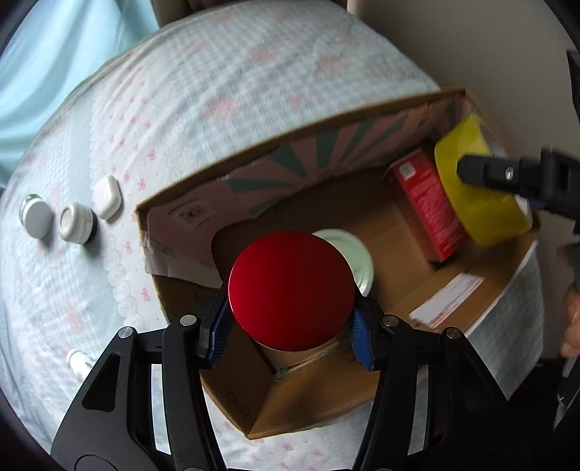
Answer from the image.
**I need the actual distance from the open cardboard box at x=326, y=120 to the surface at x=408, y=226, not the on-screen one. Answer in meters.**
0.149

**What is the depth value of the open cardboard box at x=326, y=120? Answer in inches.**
5.2

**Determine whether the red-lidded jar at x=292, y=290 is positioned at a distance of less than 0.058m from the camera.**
no

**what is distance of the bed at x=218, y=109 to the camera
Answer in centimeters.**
24.9

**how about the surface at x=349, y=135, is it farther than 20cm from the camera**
no

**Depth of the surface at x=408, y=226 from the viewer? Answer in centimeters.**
21.4

